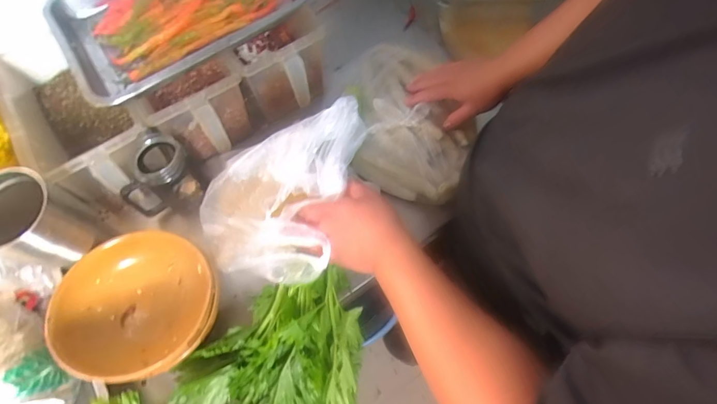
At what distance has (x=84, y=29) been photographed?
63.3 centimetres

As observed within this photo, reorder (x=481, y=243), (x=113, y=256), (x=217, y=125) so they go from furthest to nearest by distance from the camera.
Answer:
(x=217, y=125), (x=113, y=256), (x=481, y=243)

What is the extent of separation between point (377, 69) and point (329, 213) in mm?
384

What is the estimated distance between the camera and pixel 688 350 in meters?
0.155

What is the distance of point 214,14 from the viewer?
2.051ft

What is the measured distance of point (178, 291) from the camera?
0.583 m

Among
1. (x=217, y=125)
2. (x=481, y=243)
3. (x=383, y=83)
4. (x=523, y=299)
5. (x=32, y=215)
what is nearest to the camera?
(x=523, y=299)

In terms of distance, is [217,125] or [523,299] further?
[217,125]

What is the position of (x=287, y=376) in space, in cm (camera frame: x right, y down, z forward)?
(-9.1, 22.3, 51.7)

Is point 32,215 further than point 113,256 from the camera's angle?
No

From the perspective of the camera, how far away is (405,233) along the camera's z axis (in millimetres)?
430

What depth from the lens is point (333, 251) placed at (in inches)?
18.19

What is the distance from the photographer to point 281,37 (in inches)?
30.57

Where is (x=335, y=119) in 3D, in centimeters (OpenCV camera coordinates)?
(-2.8, -10.0, 49.2)

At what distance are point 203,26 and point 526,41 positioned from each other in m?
0.468

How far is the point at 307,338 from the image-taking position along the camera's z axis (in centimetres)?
53.5

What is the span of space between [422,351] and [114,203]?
56.1 cm

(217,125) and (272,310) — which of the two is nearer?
(272,310)

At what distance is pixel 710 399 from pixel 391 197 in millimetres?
509

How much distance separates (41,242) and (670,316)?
597mm

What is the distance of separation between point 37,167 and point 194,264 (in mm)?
244

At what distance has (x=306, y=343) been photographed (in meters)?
0.536

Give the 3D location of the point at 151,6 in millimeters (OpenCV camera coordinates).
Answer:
(-321, -303, 629)
